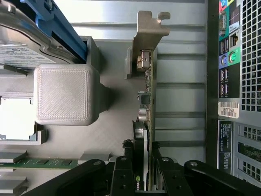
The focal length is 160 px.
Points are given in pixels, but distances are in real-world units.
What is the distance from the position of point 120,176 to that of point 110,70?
0.152 m

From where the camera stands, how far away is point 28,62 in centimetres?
15.9

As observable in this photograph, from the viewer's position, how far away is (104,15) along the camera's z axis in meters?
0.217

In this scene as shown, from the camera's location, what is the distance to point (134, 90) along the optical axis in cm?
21.3

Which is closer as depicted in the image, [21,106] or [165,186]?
[165,186]

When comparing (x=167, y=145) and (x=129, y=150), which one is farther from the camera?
(x=167, y=145)

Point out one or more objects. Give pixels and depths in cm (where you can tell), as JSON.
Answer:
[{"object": "silver bracket", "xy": [149, 33], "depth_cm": 9.4}, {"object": "gpu", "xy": [147, 94]}, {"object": "grey printed block", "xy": [65, 94], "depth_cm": 7.1}]

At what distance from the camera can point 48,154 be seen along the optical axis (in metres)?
0.209

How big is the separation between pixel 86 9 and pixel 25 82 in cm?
12.7

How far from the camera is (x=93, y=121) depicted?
0.248 ft

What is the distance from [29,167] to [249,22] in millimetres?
278

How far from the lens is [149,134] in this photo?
138mm

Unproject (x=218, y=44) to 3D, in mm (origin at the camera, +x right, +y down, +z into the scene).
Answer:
(111, -69, 200)

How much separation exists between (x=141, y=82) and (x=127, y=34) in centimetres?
6.9

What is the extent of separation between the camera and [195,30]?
0.218 meters

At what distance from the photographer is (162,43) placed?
8.57 inches

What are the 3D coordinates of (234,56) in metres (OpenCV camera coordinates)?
(0.114, -0.047, 0.173)
